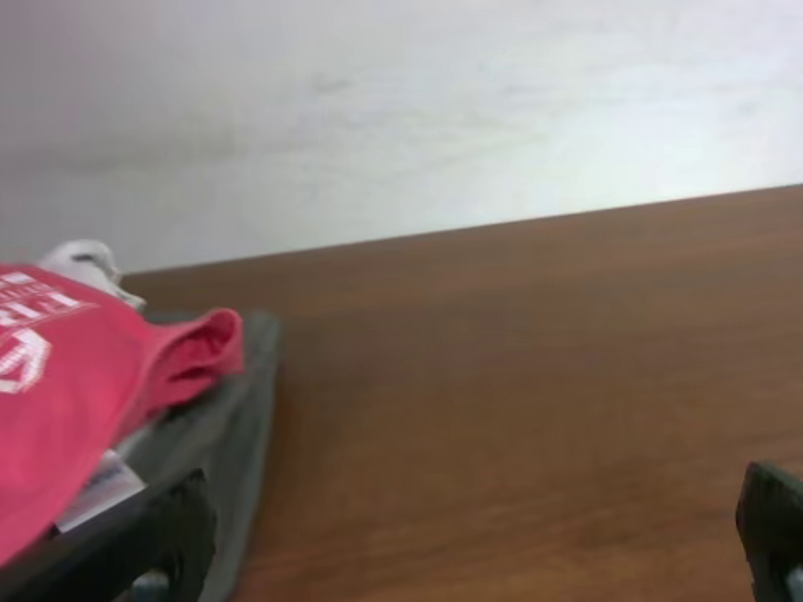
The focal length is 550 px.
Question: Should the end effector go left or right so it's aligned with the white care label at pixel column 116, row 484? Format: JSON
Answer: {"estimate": "left"}

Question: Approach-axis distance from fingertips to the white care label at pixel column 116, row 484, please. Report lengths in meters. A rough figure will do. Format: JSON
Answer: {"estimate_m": 0.10}

